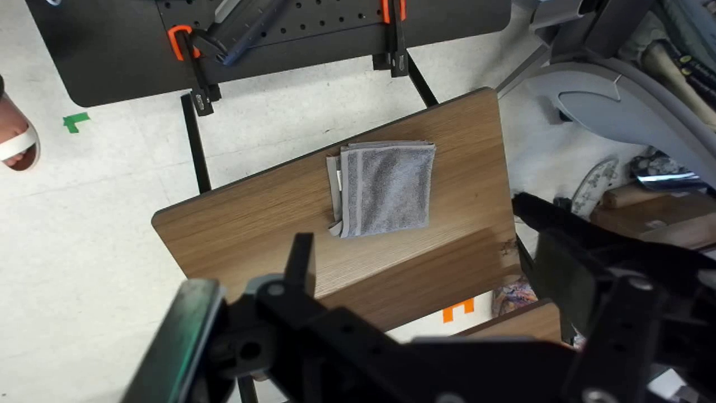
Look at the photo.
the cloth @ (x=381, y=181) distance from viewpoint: 75.4 centimeters
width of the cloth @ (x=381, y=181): 18.4 centimeters
